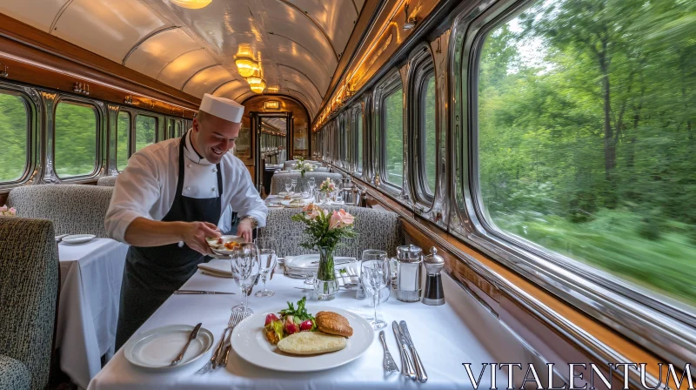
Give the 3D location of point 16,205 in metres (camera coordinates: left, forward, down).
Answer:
(2.89, 3.48, 0.10)

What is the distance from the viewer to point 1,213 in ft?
8.08

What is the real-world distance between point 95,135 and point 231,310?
5537 millimetres

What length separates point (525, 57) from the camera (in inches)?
59.5

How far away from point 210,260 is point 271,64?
754cm

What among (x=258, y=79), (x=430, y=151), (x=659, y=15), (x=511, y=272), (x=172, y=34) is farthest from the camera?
(x=258, y=79)

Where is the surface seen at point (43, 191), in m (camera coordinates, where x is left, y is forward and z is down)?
(2.56, 3.35, -0.03)

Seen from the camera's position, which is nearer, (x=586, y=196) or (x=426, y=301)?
(x=586, y=196)

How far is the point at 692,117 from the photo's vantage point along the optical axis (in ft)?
2.69

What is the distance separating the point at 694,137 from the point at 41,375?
84.2 inches

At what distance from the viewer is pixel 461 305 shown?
135 cm

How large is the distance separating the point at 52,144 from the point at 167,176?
3.75 meters

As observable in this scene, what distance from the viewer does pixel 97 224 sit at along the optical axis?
3.22 meters

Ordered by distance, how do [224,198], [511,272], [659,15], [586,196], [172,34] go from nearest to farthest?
1. [659,15]
2. [586,196]
3. [511,272]
4. [224,198]
5. [172,34]

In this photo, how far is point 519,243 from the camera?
1482 mm

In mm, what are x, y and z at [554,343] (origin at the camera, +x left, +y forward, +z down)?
(-495, 955, 356)

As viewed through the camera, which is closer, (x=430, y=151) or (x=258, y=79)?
(x=430, y=151)

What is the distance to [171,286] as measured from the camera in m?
2.06

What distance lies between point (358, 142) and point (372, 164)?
1903mm

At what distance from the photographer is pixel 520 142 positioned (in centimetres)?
155

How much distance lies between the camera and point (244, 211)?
2299 millimetres

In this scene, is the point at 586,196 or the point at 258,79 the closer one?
the point at 586,196

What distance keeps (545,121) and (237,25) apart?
214 inches
